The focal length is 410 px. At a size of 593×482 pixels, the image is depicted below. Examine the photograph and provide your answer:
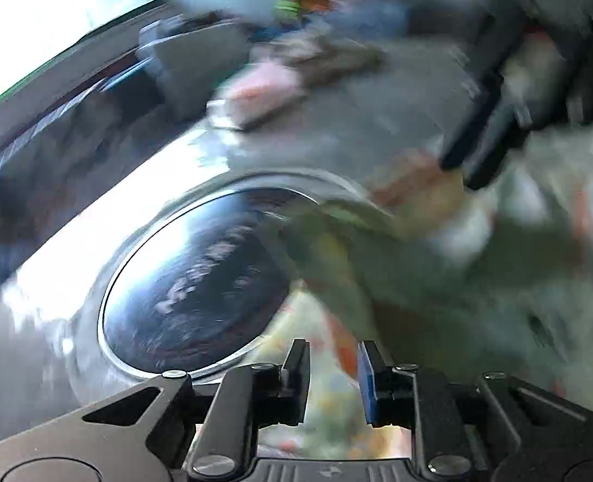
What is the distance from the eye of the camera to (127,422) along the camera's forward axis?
0.076m

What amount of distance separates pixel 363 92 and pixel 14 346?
0.555 m

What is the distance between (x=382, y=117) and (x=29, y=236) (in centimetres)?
165.7

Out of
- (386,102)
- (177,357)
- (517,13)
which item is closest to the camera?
(517,13)

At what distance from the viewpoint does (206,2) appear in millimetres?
2391

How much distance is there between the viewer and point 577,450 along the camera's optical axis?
51 millimetres

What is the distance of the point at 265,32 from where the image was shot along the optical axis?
2.123 m

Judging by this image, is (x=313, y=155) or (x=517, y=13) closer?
(x=517, y=13)

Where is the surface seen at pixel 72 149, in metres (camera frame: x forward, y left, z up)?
(1.580, 1.011, 0.411)

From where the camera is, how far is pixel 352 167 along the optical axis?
1.281 feet

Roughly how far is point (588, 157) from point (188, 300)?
36.1 cm

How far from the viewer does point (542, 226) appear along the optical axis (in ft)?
0.778

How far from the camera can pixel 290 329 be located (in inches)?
9.70

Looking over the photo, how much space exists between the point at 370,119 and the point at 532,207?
0.836ft

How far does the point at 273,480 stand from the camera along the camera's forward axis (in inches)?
2.20

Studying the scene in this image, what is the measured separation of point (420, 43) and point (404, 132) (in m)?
0.389

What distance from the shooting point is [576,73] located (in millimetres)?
145

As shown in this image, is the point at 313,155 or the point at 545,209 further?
the point at 313,155

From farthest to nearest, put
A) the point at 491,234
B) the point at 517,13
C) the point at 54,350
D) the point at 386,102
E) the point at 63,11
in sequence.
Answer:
1. the point at 63,11
2. the point at 386,102
3. the point at 54,350
4. the point at 491,234
5. the point at 517,13

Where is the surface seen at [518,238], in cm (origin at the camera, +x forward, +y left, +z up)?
(23.7, -14.5, 0.2)

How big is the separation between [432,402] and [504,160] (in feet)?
0.481

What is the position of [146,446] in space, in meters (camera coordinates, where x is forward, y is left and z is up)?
(0.063, 0.028, -0.037)

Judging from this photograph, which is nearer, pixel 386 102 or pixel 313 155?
pixel 313 155
